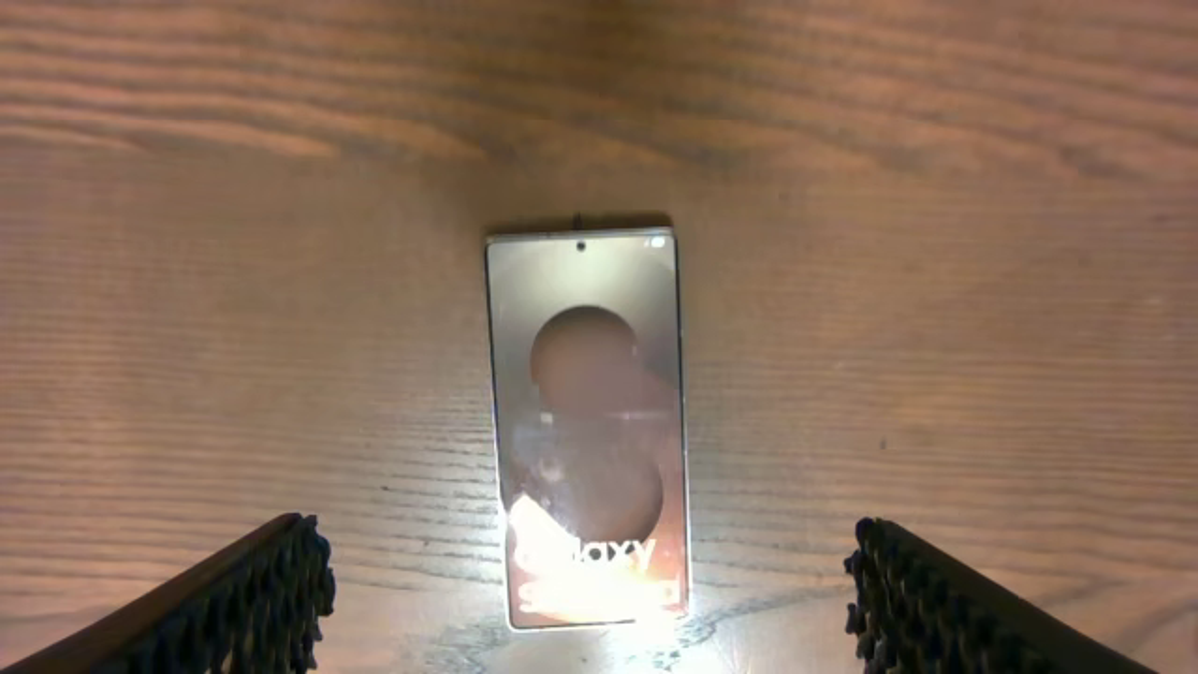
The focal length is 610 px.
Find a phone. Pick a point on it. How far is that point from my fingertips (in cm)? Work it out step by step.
Where the fingertips would meet: pixel (597, 553), depth ≈ 9.5 cm
Phone: pixel (581, 283), depth ≈ 24.2 cm
Forward = object depth - fingertip depth = 24.2 - 9.5 = 14.7 cm
Right of the fingertips ≈ -0.8 cm
Down from the fingertips ≈ -5.5 cm
Total distance = √(forward² + right² + down²) = √(14.7² + (-0.8)² + (-5.5)²) = 15.7 cm
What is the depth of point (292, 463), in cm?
25.1
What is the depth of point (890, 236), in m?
0.258
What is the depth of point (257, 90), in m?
0.238
